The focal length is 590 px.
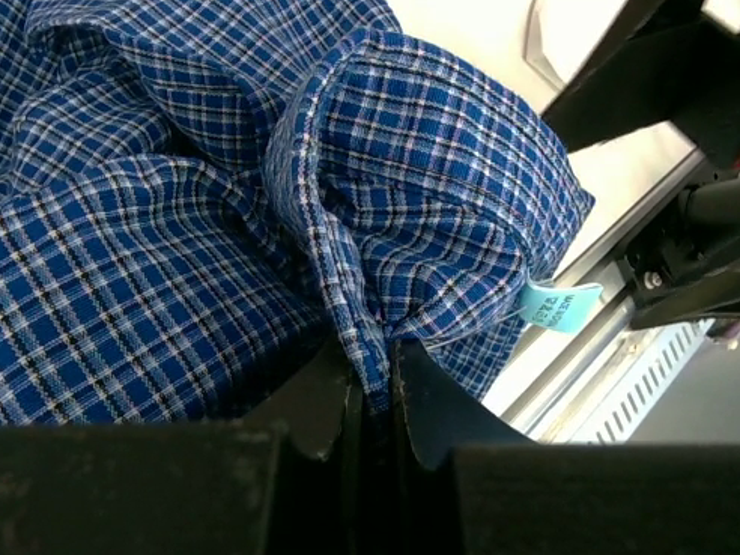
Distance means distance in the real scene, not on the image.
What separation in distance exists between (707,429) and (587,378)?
15.2 centimetres

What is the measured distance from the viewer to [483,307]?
12.7 cm

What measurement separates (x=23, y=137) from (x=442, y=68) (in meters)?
0.124

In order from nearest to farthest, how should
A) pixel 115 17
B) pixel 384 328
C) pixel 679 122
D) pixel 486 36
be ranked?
pixel 384 328 → pixel 115 17 → pixel 679 122 → pixel 486 36

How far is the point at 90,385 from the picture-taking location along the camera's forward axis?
0.431ft

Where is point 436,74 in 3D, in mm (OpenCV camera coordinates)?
(14, -44, 125)

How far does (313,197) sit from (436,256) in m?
0.035

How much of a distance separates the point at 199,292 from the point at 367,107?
59 millimetres

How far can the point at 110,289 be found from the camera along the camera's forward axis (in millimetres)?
135

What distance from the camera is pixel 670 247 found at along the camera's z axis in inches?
17.48

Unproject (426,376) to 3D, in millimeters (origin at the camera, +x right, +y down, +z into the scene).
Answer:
(9, 17, 100)

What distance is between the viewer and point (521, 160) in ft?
0.439

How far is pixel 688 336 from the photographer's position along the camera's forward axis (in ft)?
1.537

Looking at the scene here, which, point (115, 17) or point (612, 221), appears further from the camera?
point (612, 221)

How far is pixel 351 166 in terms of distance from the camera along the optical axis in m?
0.130

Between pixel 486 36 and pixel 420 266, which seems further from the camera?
pixel 486 36

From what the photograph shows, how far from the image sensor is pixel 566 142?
0.814 feet

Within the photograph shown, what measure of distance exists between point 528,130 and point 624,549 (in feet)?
0.391

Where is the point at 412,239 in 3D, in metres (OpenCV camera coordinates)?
(0.010, -0.008, 0.131)

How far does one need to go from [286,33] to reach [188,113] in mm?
39

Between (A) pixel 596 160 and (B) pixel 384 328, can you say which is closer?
(B) pixel 384 328

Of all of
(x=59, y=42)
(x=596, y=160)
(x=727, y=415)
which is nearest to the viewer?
(x=59, y=42)

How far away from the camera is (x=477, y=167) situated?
0.127 m
